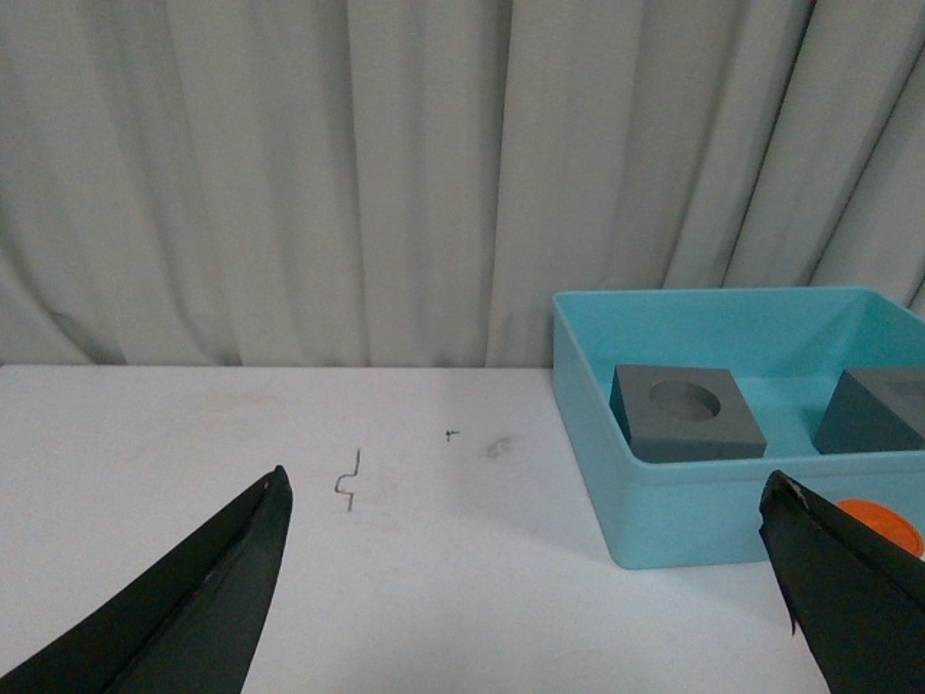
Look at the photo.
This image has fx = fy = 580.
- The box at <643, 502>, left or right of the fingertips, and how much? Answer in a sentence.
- Lining my fingers up with the box at <643, 502> takes a sideways move of 102mm to the right.
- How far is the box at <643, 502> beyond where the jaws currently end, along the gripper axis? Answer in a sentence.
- The gripper's remaining advance to be level with the box at <643, 502> is 180mm.
